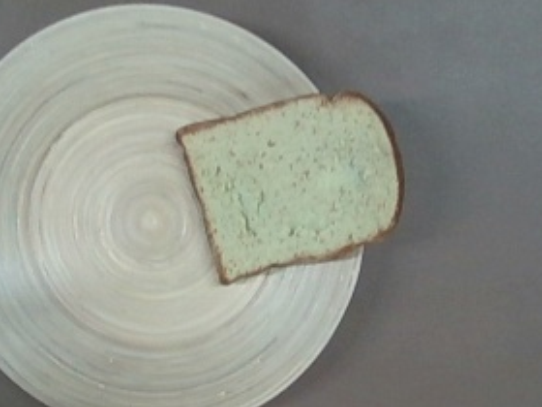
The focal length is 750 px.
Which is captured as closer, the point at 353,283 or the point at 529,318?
the point at 353,283

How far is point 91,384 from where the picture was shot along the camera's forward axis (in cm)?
53.9

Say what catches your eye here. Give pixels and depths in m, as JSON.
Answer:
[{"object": "plate", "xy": [93, 221], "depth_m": 0.550}, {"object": "bread", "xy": [297, 183], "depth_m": 0.506}]

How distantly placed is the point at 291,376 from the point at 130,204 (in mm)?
171

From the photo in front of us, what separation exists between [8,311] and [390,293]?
0.28 m

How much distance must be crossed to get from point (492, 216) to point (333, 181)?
136 mm

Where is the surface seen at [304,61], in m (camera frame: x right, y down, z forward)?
(0.024, -0.101, 0.553)

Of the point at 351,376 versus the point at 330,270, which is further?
the point at 351,376

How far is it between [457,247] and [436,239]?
0.055 ft

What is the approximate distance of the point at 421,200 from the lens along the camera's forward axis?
559mm

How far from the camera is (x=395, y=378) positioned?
568 mm

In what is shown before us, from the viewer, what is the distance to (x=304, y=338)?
1.737 feet

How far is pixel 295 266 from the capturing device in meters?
0.53

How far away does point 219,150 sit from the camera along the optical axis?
0.52 m

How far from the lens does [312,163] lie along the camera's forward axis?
1.645 ft

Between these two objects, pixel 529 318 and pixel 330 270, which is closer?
pixel 330 270

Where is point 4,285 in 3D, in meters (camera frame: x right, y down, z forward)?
(-0.195, 0.060, 0.536)

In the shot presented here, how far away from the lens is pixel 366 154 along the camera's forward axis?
19.33 inches
